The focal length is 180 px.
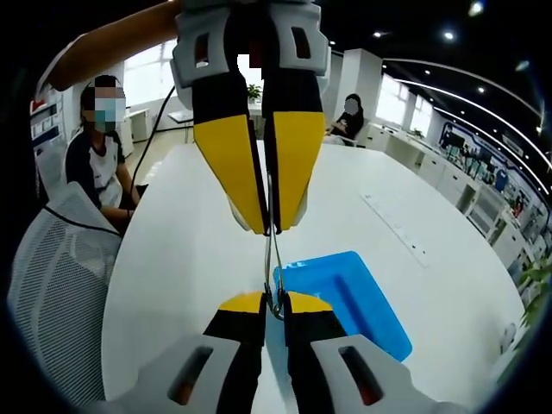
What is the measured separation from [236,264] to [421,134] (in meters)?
6.285

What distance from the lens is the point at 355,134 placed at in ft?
6.740

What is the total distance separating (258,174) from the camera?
0.226 ft

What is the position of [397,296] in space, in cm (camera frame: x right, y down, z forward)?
(19.8, 14.1, 23.1)

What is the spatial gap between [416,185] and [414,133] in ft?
17.647

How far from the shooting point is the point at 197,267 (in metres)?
0.244

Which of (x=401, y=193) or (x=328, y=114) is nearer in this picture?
(x=401, y=193)

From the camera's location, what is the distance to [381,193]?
0.509 m

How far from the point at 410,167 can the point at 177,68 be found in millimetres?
3448

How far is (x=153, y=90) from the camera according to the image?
2.816 m

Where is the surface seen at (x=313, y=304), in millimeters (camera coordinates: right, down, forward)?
(19, 49, 87)

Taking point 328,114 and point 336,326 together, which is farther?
point 328,114

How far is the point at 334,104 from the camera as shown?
387.0 centimetres

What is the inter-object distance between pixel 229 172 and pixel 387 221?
441 millimetres

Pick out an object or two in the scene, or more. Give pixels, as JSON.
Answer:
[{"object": "person", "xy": [96, 155]}, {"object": "white mesh chair", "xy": [60, 268]}, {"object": "tweezers", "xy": [272, 268]}]

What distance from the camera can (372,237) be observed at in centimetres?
34.4

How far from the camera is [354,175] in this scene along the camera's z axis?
58.7cm

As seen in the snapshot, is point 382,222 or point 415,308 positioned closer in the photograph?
point 415,308
